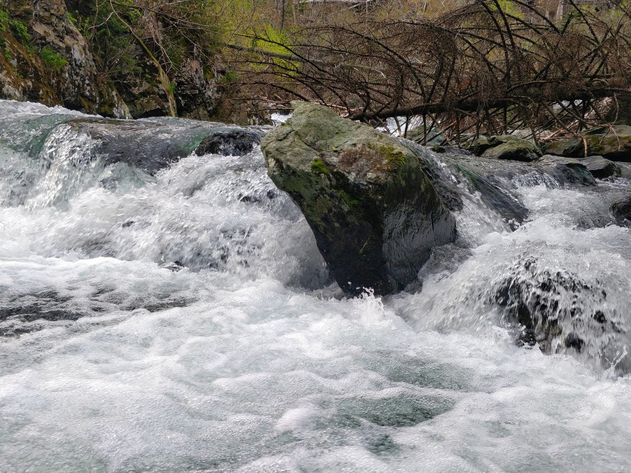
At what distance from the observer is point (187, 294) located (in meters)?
3.03

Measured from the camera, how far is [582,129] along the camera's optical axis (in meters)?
8.39

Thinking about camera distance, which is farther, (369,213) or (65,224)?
(65,224)

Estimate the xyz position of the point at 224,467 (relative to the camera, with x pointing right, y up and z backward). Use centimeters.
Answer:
(-25, -64, -153)

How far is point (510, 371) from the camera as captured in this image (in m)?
2.23

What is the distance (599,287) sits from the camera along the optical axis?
2566 millimetres

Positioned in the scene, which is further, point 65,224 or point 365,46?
point 365,46

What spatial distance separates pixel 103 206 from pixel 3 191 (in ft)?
4.27

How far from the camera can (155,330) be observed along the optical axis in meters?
2.51

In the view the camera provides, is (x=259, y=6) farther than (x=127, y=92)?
Yes

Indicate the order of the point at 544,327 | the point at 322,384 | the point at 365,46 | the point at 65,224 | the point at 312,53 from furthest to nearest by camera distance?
the point at 312,53 → the point at 365,46 → the point at 65,224 → the point at 544,327 → the point at 322,384

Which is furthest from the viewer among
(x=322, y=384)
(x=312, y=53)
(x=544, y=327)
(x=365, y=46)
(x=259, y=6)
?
(x=259, y=6)

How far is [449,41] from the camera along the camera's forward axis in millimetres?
5988

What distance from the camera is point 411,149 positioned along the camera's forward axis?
373 centimetres

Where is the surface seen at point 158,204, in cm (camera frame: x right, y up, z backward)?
(-118, 24, -420)

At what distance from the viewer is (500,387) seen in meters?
2.07

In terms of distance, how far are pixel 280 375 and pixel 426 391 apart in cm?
55

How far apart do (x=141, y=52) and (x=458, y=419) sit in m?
8.65

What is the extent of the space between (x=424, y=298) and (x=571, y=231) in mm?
1465

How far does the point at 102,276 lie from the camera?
3276mm

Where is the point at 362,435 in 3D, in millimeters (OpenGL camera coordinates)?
(146, -622, -1714)

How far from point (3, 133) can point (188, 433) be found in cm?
477

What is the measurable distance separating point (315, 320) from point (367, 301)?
0.40m
